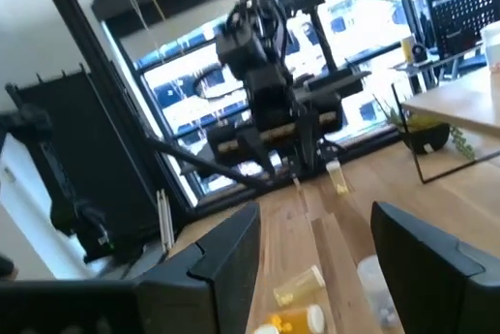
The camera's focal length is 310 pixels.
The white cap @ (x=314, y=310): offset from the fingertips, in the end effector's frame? 1.2 cm right, 20.5 cm down, 15.4 cm forward
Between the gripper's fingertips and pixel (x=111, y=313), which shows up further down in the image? pixel (x=111, y=313)
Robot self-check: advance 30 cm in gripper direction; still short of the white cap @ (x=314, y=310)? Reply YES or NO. NO
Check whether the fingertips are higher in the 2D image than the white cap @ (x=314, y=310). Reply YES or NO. YES
